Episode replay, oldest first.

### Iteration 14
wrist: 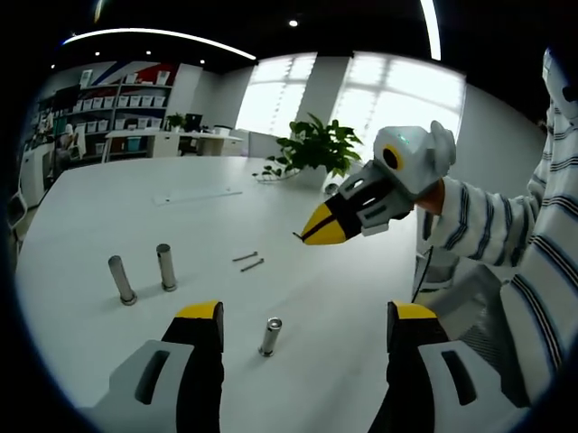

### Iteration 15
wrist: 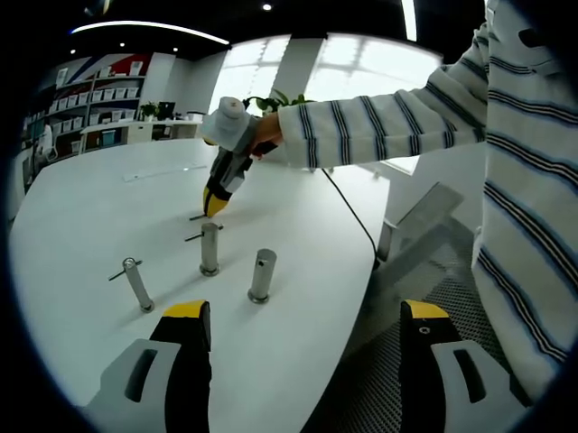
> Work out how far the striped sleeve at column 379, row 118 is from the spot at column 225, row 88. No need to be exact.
4245 mm
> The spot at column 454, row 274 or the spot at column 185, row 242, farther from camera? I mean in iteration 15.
the spot at column 185, row 242
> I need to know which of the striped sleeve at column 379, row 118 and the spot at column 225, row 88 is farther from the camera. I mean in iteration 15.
the spot at column 225, row 88
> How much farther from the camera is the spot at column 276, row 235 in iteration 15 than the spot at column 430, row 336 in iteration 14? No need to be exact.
273 mm
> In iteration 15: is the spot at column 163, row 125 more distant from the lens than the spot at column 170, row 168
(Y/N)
Y
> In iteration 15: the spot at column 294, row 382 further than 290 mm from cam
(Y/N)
N
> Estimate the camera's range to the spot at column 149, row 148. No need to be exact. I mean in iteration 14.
2195 mm
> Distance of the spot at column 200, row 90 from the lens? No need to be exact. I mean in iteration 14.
3866 mm
